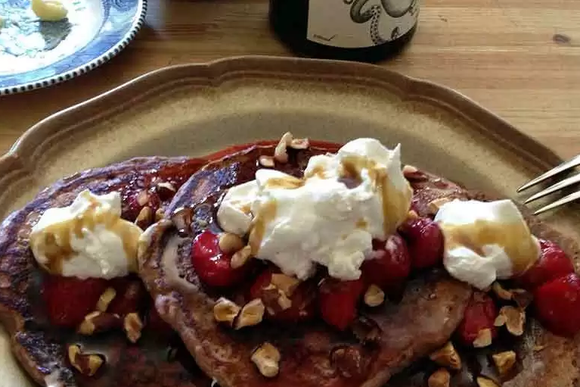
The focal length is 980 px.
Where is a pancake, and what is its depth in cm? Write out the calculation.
Pixel: (301, 346)
Edge pixels: (147, 239), (401, 369)
Size in the image = √((401 - 147)² + (369 - 239)²) = 285 px
Actual size ≈ 10.9 cm
Distance = focal length · actual size / size in the image = 980 · 10.9 / 285 = 37.5 cm
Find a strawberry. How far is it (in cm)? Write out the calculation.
Pixel: (295, 298)
Edge pixels: (251, 285), (315, 310)
Size in the image = √((315 - 251)² + (310 - 285)²) = 69 px
Actual size ≈ 2.6 cm
Distance = focal length · actual size / size in the image = 980 · 2.6 / 69 = 36.9 cm
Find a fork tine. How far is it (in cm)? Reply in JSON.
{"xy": [574, 180], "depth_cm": 44.2}
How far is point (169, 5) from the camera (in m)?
0.570
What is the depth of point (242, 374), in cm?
36.8
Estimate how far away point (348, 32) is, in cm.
50.0
